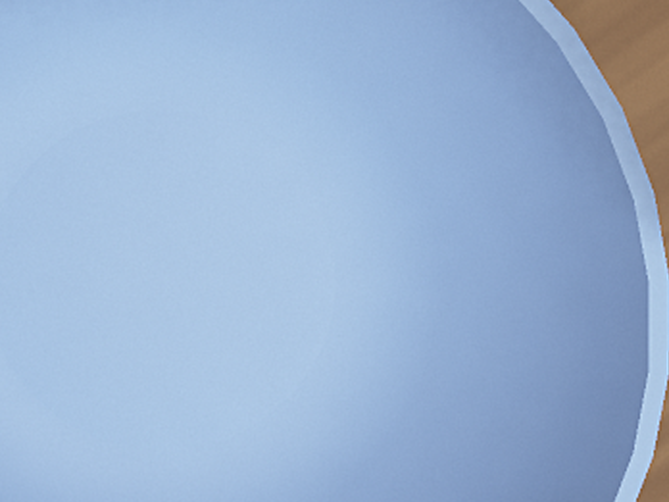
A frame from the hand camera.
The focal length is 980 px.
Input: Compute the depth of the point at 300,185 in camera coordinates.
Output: I'd say 18.0 centimetres.
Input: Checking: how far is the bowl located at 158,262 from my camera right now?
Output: It's about 18.0 centimetres away.
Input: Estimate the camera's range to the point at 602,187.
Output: 15.2 centimetres.
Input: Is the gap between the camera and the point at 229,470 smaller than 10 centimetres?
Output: No.
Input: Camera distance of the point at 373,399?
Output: Looks like 18.8 centimetres.
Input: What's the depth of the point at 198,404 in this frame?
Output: Roughly 18.7 centimetres from the viewpoint.
